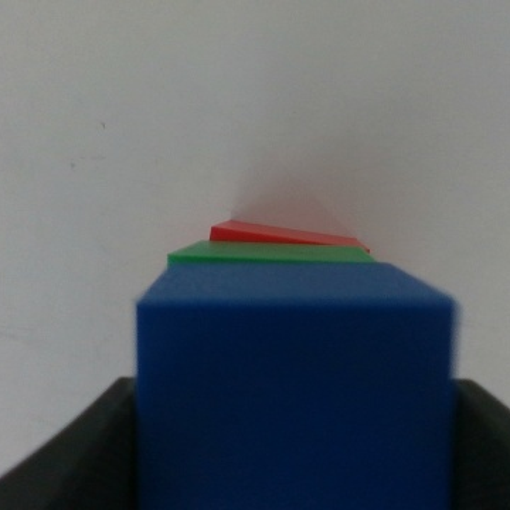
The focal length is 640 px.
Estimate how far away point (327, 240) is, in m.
0.239
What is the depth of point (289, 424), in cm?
10.1
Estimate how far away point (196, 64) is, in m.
0.245
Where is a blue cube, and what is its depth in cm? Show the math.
Location: (293, 384)
Endpoints: (138, 386), (452, 386)
Size in the image = 452 - 138 = 314 px
Physical size: about 5.0 cm
Depth = focal length * physical size / size in the image = 640 * 5.0 / 314 = 10.2 cm
